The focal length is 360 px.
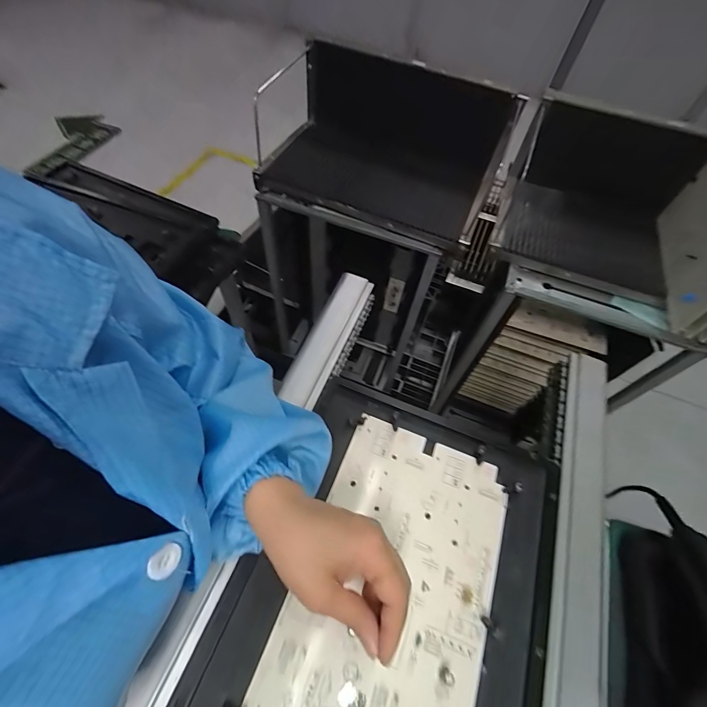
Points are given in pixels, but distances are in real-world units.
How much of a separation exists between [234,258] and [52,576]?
0.611 m

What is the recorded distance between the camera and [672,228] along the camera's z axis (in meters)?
0.559

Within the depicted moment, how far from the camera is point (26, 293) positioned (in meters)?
0.178

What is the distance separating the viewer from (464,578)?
33.7 centimetres

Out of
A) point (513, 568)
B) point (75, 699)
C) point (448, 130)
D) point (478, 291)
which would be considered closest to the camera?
point (75, 699)

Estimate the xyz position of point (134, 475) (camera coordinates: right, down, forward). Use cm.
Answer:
(-12.1, 6.8, 19.9)

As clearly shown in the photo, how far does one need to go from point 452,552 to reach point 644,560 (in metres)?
0.174

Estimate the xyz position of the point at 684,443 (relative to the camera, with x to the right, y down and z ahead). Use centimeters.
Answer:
(105.0, 28.7, 114.1)

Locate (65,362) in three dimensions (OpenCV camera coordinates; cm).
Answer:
(-14.8, 0.5, 18.5)

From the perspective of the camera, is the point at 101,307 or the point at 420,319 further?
the point at 420,319

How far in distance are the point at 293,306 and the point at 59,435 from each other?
99.0 cm

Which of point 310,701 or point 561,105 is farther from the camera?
point 561,105

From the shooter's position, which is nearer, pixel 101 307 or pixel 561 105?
pixel 101 307

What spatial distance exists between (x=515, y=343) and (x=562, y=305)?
0.725 feet

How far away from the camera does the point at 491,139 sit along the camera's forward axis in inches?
27.17

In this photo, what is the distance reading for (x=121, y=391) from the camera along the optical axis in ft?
0.686

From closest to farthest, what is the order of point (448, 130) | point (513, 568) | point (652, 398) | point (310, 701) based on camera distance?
point (310, 701), point (513, 568), point (448, 130), point (652, 398)

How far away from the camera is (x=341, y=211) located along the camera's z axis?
2.072 feet

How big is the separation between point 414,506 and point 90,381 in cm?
30.3

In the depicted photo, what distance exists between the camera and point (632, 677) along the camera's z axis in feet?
0.973

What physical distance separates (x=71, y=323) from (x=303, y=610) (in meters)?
0.295

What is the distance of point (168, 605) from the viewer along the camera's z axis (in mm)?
223

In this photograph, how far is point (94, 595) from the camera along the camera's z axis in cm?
17.5
